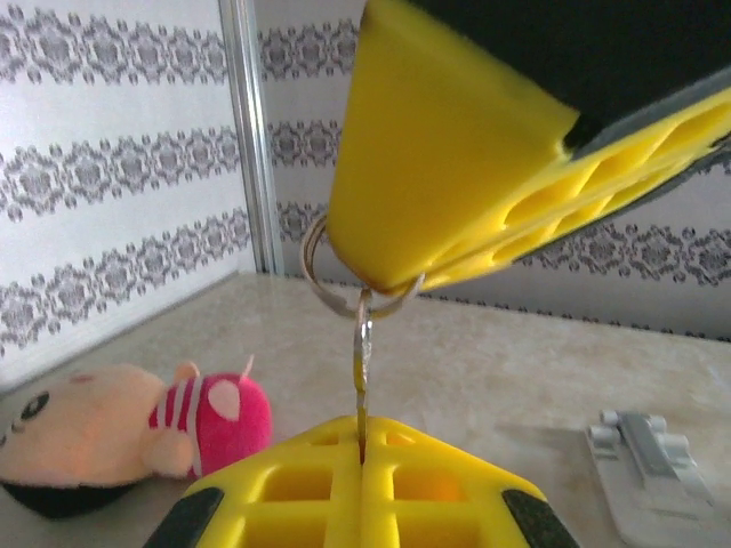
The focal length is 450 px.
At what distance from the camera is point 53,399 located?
294 mm

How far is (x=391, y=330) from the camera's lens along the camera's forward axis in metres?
0.55

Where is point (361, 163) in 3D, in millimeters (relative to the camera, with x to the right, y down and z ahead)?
(1, -17, 67)

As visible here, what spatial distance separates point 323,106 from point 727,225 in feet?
1.80

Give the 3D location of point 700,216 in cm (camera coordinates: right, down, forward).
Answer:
(40.1, -7.2, 52.0)

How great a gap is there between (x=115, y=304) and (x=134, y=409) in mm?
319

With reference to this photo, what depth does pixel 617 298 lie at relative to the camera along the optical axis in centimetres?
59.1

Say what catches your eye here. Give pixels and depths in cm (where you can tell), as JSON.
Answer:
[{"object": "pale grey bracket", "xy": [651, 457], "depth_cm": 30.6}, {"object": "key", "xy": [362, 354]}, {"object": "pink plush toy", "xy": [114, 422], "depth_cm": 29.7}]

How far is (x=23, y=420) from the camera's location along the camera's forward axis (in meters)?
0.29

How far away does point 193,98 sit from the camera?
2.142 feet

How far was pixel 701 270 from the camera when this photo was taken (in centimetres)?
53.7

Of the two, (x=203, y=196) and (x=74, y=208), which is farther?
(x=203, y=196)

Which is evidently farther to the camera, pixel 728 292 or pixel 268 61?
pixel 268 61

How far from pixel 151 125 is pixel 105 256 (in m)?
0.18

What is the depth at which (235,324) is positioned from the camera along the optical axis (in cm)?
59.0

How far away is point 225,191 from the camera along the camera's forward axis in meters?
0.73

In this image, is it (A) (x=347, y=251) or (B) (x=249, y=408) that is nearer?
(A) (x=347, y=251)

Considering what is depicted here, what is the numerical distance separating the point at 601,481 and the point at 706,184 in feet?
1.27
